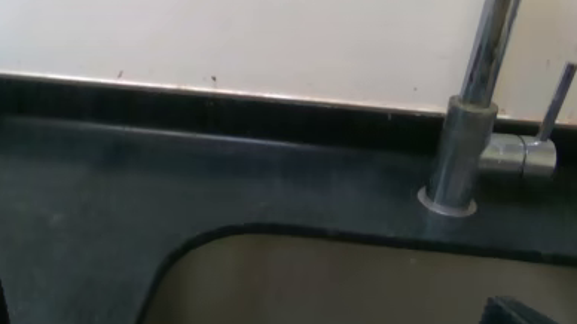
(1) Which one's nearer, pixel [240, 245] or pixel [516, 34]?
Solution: pixel [240, 245]
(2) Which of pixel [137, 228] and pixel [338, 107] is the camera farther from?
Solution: pixel [338, 107]
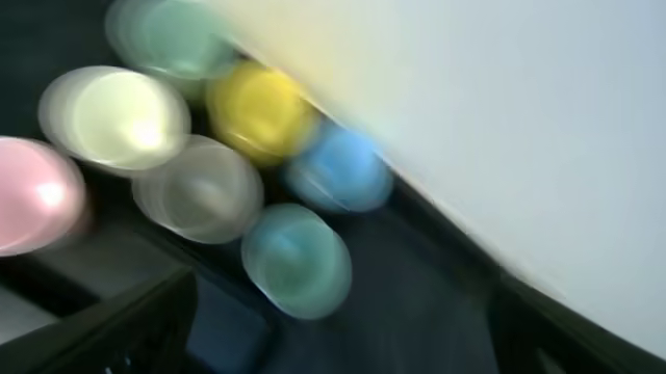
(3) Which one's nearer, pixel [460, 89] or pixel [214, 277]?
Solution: pixel [460, 89]
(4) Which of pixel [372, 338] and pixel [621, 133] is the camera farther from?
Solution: pixel [372, 338]
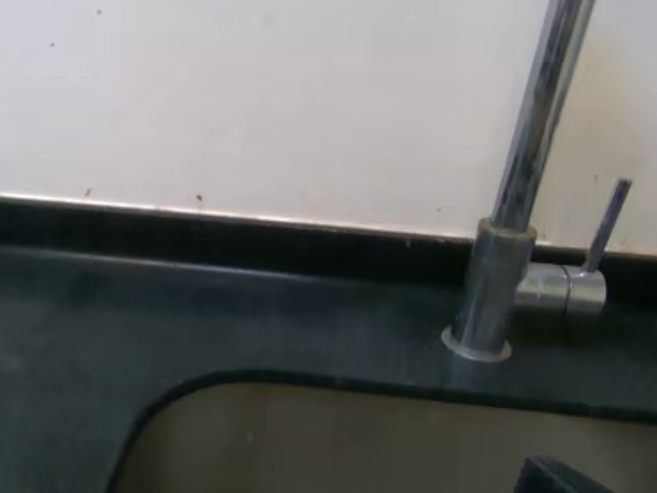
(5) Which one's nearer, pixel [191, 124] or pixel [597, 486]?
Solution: pixel [597, 486]
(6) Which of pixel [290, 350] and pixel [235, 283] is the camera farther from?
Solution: pixel [235, 283]
